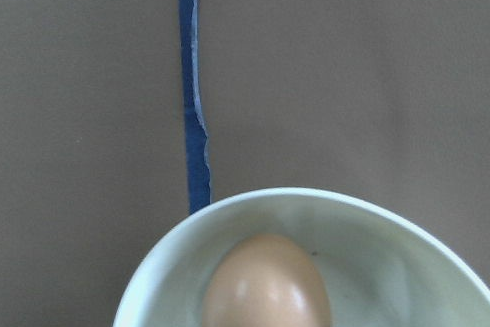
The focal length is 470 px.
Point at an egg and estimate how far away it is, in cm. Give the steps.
Location: (266, 295)
Opposite edges: (207, 289), (324, 289)
Span in pixels = 324 - 207 = 117 px
Real span ≈ 3.9 cm
Distance = focal length * real span / span in pixels = 470 * 3.9 / 117 = 15.7 cm
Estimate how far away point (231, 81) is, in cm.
19.0
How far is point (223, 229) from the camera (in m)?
0.157
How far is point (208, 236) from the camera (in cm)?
15.7
